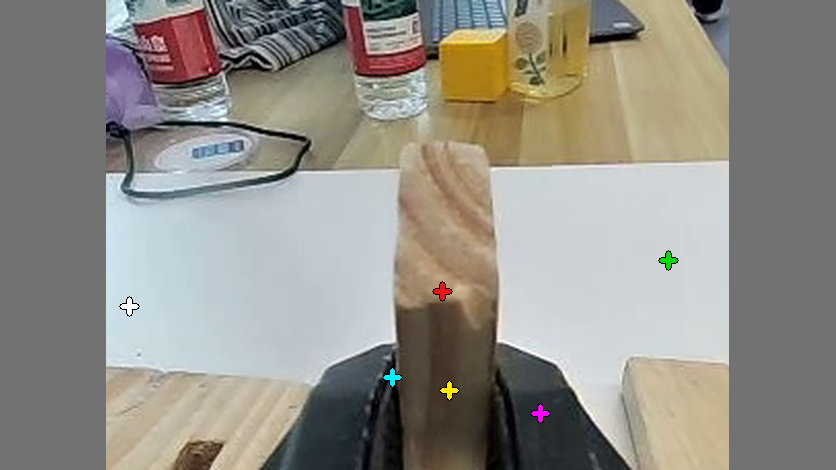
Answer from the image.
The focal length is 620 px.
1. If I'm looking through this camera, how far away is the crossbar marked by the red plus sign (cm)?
7cm.
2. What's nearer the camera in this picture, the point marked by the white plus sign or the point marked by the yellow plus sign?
The point marked by the yellow plus sign.
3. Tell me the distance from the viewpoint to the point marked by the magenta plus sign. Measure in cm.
8cm.
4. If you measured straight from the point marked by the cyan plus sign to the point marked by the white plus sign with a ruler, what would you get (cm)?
28cm.
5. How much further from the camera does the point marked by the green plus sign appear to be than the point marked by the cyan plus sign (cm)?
21cm.
